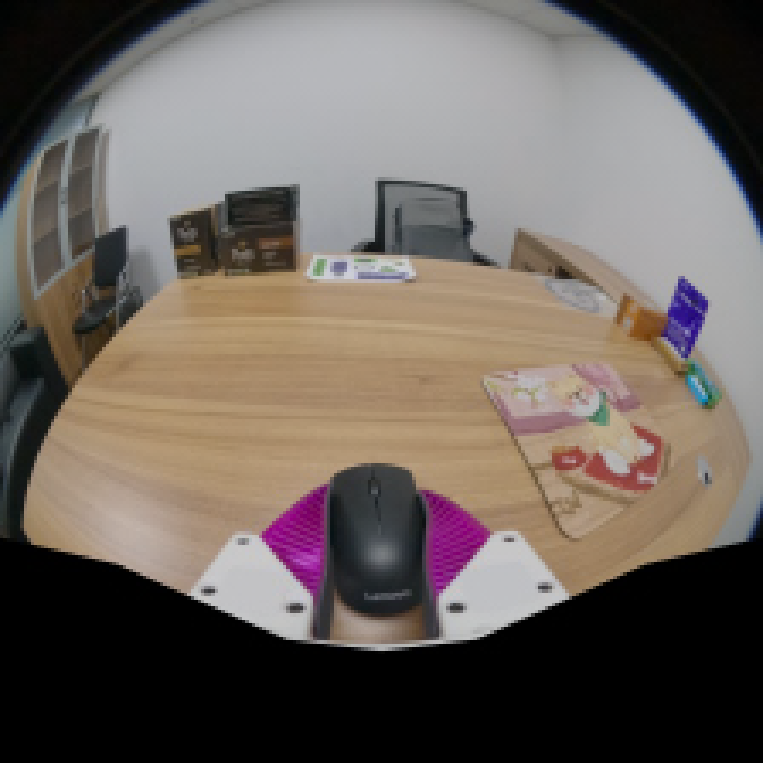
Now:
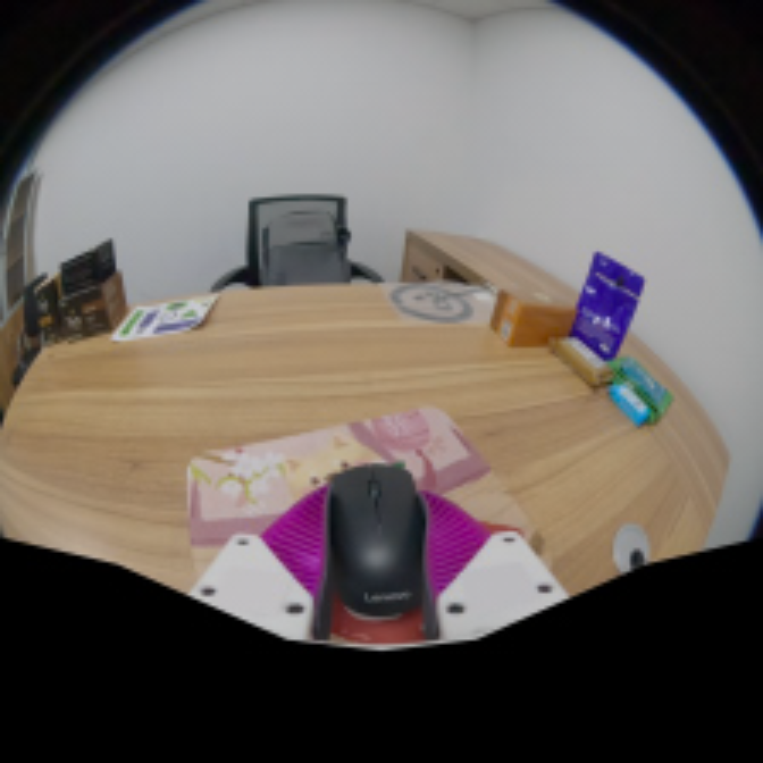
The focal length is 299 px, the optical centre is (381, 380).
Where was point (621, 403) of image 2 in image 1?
[693, 388]
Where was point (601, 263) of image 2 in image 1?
[683, 286]
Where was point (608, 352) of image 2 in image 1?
[684, 352]
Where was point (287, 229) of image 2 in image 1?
[419, 212]
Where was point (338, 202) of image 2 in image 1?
[461, 195]
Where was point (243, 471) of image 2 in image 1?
[522, 384]
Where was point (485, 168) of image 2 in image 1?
[579, 180]
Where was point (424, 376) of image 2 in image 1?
[592, 344]
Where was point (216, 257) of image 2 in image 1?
[328, 229]
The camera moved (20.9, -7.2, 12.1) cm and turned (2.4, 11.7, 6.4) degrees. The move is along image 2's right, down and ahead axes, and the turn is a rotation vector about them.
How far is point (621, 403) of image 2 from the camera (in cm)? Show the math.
Same point in image 1: (693, 388)
Lens distortion: too large to triangulate
Depth by eye ≈ 35.2 cm
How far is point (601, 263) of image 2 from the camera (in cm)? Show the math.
Same point in image 1: (683, 286)
Lens distortion: too large to triangulate
Depth by eye ≈ 41.1 cm
